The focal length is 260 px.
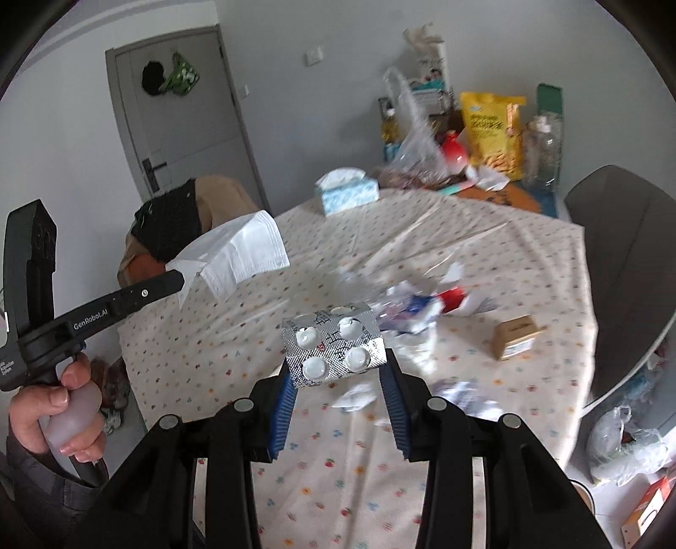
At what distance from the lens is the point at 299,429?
0.211 m

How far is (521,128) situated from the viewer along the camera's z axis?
0.518 meters

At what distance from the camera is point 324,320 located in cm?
10.4

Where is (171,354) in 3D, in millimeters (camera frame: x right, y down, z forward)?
(-247, 96, 320)

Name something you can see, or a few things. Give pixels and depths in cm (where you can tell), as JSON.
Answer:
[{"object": "plastic bag", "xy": [416, 143], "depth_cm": 62.2}, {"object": "grey chair", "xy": [621, 253]}, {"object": "yellow snack bag", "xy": [492, 126], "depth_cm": 54.8}, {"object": "glass jar", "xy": [542, 148]}, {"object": "small cardboard box", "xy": [517, 335], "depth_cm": 20.2}, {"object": "silver pill blister pack", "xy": [333, 348], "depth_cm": 9.9}]

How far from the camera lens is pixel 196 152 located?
1.387 metres

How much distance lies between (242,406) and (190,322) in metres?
0.362

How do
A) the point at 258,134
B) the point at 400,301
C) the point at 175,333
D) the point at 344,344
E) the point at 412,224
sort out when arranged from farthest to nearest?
1. the point at 258,134
2. the point at 412,224
3. the point at 175,333
4. the point at 400,301
5. the point at 344,344

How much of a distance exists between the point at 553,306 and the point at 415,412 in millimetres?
304

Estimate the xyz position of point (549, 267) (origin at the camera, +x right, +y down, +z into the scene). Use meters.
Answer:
(0.326, -0.034, 0.301)

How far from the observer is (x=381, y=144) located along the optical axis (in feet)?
3.512

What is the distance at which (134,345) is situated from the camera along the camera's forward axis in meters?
0.349

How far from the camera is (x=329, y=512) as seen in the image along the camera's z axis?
0.477 ft

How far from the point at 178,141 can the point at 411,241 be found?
1.677 m

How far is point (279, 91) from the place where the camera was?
1.189 m

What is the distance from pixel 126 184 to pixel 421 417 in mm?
1736

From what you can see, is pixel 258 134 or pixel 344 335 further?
pixel 258 134

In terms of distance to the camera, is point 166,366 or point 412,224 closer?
point 166,366
